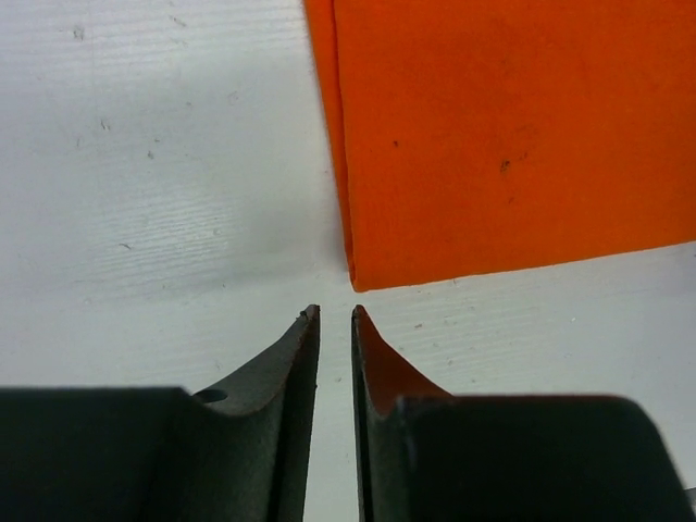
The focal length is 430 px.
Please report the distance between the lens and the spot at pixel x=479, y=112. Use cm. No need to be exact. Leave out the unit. 17
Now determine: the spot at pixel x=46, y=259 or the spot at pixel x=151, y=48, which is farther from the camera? spot at pixel x=46, y=259
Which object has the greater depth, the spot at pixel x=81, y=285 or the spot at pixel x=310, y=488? spot at pixel x=310, y=488
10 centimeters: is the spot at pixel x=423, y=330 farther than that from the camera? Yep.
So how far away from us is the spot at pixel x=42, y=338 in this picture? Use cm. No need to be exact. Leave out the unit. 19
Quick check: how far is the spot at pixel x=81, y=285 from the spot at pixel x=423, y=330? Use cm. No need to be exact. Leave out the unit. 16
